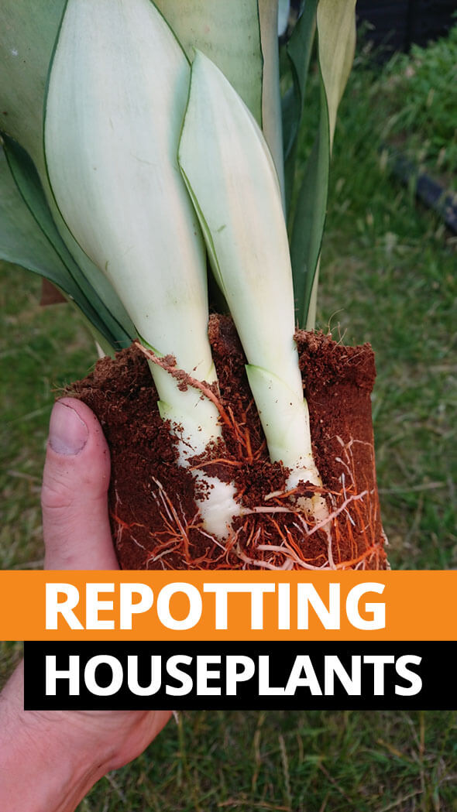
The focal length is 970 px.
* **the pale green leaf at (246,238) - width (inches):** 1
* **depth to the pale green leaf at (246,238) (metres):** 0.34
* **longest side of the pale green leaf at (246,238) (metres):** 0.14
